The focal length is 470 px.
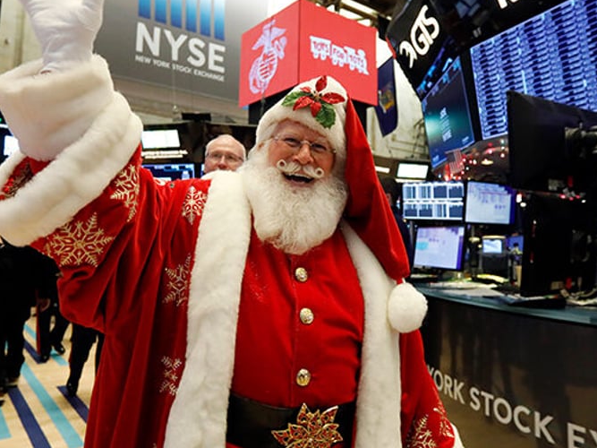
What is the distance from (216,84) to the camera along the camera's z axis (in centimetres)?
730

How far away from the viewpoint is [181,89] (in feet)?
23.0

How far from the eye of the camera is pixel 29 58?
694 cm

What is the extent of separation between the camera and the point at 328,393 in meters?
1.16

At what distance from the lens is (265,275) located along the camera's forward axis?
1.20m

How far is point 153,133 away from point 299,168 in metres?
3.94

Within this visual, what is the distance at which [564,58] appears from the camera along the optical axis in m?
3.13

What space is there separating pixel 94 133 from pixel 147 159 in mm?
4208

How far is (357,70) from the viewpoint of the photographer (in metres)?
4.65

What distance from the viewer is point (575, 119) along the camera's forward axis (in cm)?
214

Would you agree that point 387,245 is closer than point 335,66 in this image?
Yes

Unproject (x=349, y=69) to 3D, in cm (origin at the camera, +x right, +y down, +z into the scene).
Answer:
(51, -153, 456)

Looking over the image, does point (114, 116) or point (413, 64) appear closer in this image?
point (114, 116)

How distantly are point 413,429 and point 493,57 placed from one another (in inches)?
130

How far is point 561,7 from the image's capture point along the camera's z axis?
3.06 metres

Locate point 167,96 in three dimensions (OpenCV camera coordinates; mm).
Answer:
(-1934, -1892, 6878)

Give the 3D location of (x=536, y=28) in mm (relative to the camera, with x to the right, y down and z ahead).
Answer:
(1717, -1411, 3278)

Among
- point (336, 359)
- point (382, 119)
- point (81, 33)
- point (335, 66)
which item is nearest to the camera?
point (81, 33)

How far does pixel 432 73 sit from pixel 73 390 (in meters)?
4.40

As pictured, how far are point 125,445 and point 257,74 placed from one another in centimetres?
415

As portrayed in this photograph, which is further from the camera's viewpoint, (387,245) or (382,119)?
(382,119)

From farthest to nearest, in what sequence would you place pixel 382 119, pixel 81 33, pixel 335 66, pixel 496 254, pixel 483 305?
pixel 382 119 > pixel 496 254 > pixel 335 66 > pixel 483 305 > pixel 81 33

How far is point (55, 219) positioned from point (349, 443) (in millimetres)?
890
